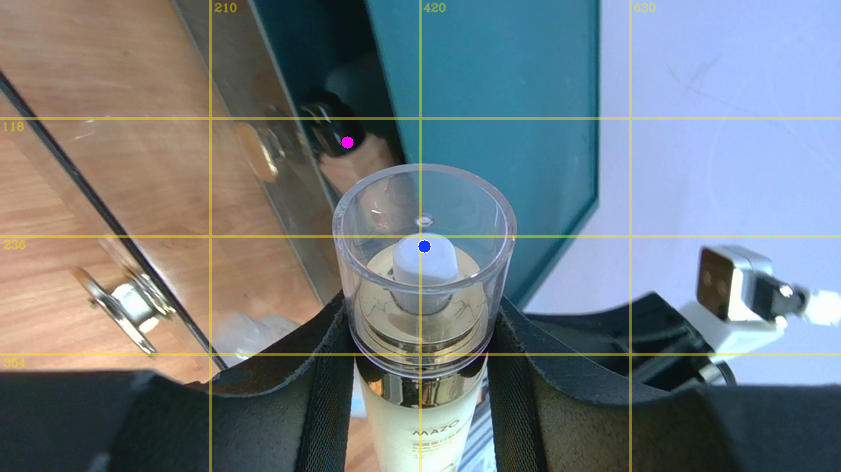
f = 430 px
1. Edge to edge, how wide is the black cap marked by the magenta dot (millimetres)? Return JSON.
{"answer_mm": 25}
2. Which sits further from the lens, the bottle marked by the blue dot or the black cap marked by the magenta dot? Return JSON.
{"answer": "black cap"}
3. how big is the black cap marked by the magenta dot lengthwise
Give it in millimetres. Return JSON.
{"answer_mm": 36}
